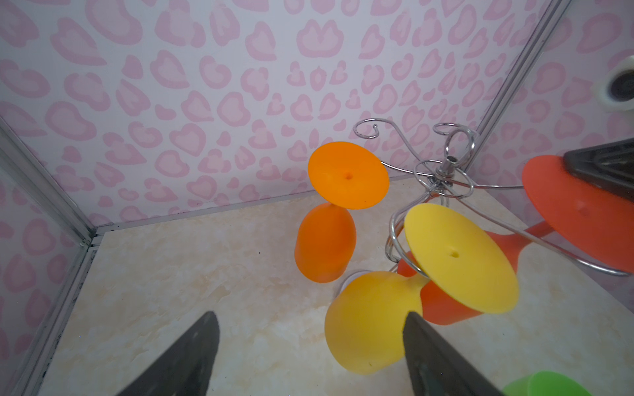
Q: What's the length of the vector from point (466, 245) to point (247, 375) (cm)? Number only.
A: 38.5
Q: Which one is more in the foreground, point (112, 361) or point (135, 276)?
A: point (112, 361)
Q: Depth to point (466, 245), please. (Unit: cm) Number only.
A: 15.1
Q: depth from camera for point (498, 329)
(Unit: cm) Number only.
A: 43.5
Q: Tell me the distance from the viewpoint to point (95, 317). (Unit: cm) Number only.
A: 41.2
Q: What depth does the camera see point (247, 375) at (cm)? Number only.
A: 36.5
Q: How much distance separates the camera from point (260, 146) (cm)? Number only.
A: 56.8
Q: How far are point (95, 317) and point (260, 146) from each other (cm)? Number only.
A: 45.7
